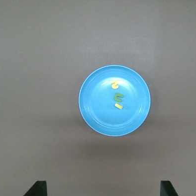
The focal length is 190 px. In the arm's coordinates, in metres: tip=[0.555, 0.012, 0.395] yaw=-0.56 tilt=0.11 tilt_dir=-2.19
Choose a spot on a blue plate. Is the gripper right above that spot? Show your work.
Blue plate: at (99, 113)
Where the gripper would land: (113, 107)
Gap right in the picture ~ -0.040 m
Gap up in the picture ~ -0.017 m
Picture right, in the arm's axes = (cos(yaw), sin(yaw)) = (cos(-0.56), sin(-0.56)) = (0.847, -0.531)
Picture up, in the arm's axes = (-sin(yaw), cos(yaw)) = (0.531, 0.847)
Move = gap right * picture right + gap up * picture up = -0.040 * (0.847, -0.531) + (-0.017) * (0.531, 0.847) = (-0.043, 0.007) m
Target = tip + move = (0.555, 0.012) + (-0.043, 0.007) = (0.512, 0.019) m
Distance to move = sqrt((-0.043)**2 + 0.007**2) = 0.044 m
Lined up (within 0.02 m)? 0.044 >= 0.02, so no
